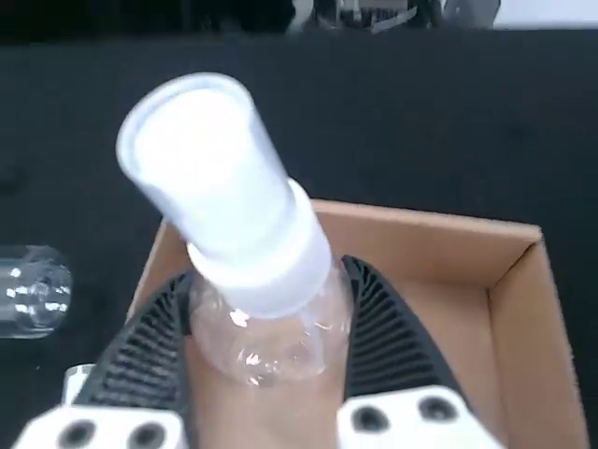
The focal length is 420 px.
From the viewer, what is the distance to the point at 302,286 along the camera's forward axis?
0.303 feet

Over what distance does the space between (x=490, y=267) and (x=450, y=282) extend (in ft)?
0.073

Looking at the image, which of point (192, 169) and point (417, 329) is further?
point (417, 329)

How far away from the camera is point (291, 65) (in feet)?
0.989

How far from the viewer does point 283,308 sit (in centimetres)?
9.5

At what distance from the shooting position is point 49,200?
24.2 cm

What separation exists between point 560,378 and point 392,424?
0.326ft

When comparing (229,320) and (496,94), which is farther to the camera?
(496,94)

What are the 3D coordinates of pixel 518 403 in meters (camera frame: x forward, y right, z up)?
(0.163, 0.086, -0.071)

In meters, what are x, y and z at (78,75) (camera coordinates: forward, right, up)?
(0.304, -0.153, 0.102)

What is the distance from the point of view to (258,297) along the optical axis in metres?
0.089

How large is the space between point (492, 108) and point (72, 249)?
0.866 ft

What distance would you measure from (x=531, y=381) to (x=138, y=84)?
28.2 cm

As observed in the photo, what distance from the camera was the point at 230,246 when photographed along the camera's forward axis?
0.077 m

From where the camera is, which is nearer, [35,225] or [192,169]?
[192,169]

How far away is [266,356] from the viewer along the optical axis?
4.13 inches

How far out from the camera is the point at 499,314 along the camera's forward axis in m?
0.185
